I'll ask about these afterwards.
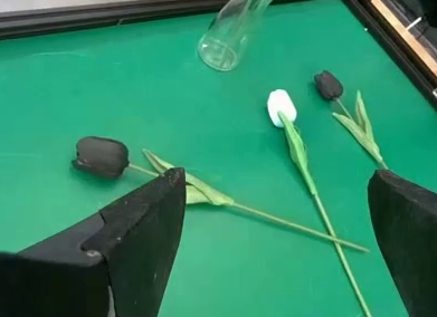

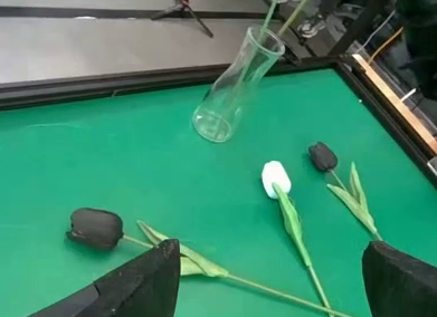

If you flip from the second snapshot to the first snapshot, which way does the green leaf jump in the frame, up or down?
up
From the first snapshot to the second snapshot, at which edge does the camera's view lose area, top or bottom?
bottom
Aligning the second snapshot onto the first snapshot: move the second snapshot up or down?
up
